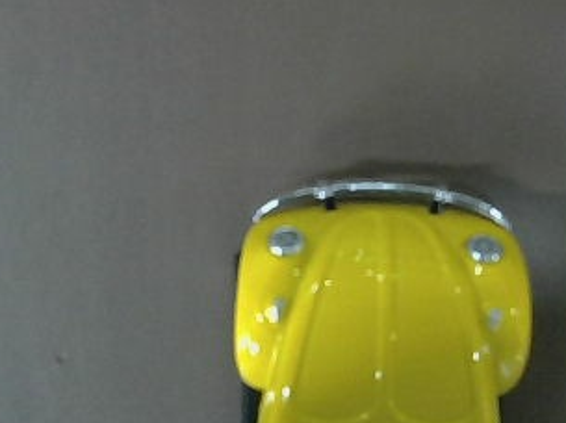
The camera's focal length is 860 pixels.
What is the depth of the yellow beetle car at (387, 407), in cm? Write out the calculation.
Actual size ≈ 3.5 cm
Edges: (260, 407), (496, 407)
Apparent size = 496 − 260 = 236 px
Depth = focal length × actual size ÷ apparent size = 860 × 3.5 ÷ 236 = 12.8 cm
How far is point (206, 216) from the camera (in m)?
0.154
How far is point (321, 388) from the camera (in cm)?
12.7
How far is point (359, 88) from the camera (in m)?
0.149
